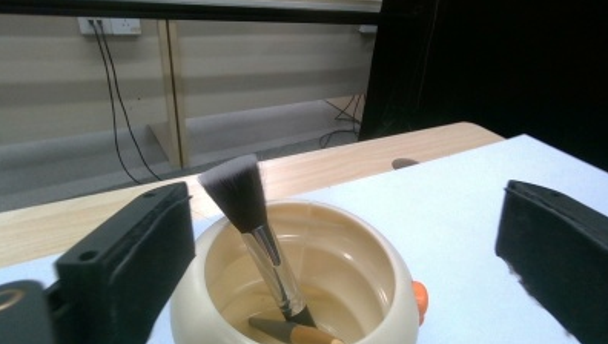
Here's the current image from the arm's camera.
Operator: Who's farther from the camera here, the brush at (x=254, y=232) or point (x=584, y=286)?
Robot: The brush at (x=254, y=232)
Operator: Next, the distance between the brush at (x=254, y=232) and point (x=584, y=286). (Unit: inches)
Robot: 4.4 inches
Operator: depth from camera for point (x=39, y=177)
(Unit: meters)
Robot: 1.337 meters
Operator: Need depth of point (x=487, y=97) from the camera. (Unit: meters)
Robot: 1.173 meters
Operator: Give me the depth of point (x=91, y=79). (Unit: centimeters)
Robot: 113.1 centimeters
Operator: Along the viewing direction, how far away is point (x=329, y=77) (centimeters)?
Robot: 176.4 centimeters
